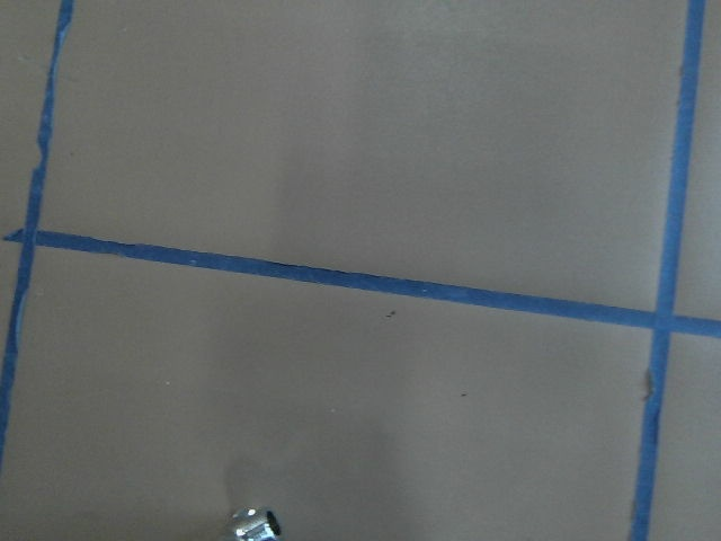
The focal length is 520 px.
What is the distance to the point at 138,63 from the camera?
344 mm

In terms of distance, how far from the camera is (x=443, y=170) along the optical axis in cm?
32.3

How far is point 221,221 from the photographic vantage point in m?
0.334

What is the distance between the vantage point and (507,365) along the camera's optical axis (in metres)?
0.314

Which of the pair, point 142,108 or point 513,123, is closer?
point 513,123

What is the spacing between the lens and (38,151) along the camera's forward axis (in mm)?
347

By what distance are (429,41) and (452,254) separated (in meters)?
0.135

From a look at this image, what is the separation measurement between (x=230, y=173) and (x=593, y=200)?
8.90 inches

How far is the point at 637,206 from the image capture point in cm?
31.2

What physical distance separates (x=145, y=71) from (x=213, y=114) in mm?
55

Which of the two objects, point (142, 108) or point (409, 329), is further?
point (142, 108)

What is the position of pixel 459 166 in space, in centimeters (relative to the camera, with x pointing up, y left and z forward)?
(6.4, -6.0, 32.3)

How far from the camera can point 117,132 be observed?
0.343 meters

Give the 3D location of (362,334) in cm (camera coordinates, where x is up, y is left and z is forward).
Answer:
(-4.0, 0.0, 32.2)

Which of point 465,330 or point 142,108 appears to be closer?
point 465,330

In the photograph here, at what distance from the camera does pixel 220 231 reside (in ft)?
1.094

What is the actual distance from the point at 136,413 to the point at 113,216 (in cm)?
12.8

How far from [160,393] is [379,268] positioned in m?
0.160

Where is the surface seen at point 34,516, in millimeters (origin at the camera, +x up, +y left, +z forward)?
(-161, 212, 335)

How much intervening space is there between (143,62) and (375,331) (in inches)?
9.19

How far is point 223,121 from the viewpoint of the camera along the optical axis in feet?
1.105
